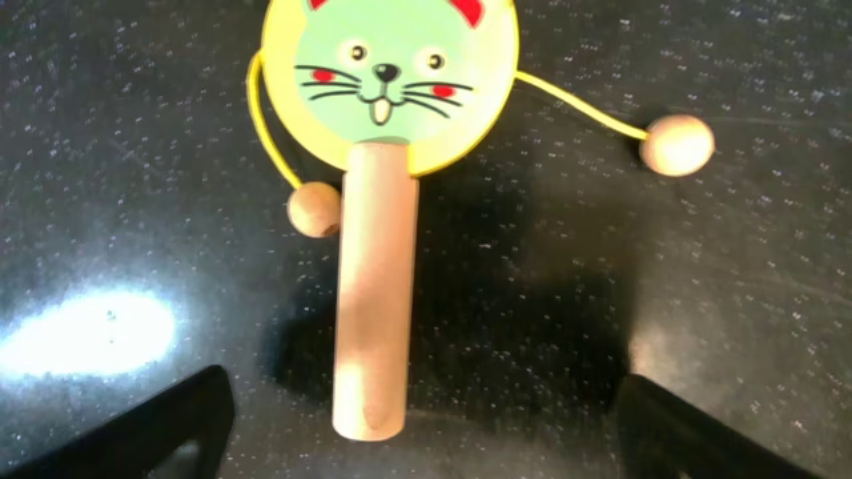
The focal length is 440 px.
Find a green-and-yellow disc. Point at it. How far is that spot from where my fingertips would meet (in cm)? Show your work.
Where the fingertips would meet: at (425, 377), depth ≈ 9.9 cm
Green-and-yellow disc: at (386, 113), depth ≈ 8.5 cm
Ahead = object depth - fingertip depth = 8.5 - 9.9 = -1.4 cm
Right of the fingertips ≈ -0.7 cm
Down from the fingertips ≈ -5.6 cm
Total distance = √(ahead² + right² + down²) = √((-1.4)² + (-0.7)² + (-5.6)²) = 5.8 cm
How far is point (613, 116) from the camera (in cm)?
9.2
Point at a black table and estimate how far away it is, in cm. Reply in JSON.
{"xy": [107, 200], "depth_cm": 10.4}
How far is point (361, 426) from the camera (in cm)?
8.6
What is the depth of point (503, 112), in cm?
9.4
